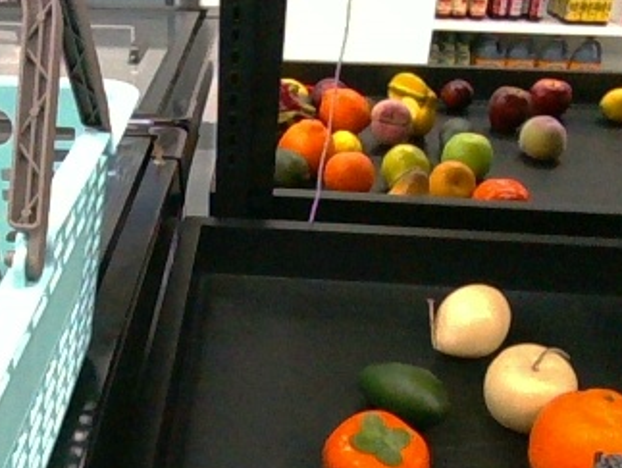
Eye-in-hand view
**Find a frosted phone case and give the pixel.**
not in this picture

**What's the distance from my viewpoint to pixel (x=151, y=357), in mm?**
686

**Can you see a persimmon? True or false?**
true

